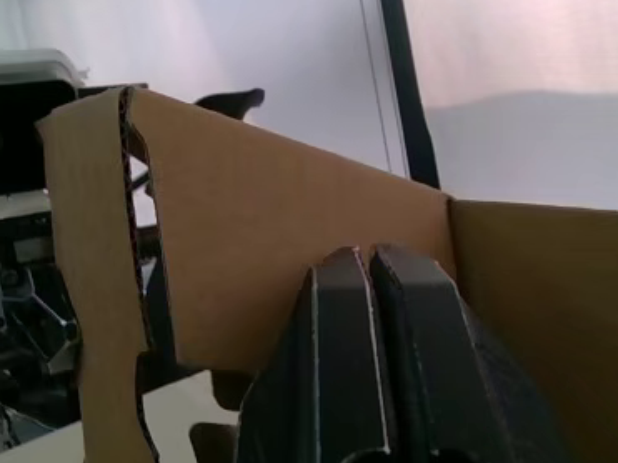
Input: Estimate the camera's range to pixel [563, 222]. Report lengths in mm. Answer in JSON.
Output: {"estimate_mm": 104}
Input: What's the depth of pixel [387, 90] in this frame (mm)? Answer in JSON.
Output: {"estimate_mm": 1040}
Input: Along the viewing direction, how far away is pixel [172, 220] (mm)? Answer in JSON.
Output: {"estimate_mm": 91}
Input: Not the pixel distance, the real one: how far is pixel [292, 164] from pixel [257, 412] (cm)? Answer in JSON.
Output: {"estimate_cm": 4.9}
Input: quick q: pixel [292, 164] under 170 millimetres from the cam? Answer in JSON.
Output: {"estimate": true}
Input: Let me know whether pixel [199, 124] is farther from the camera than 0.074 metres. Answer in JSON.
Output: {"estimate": true}
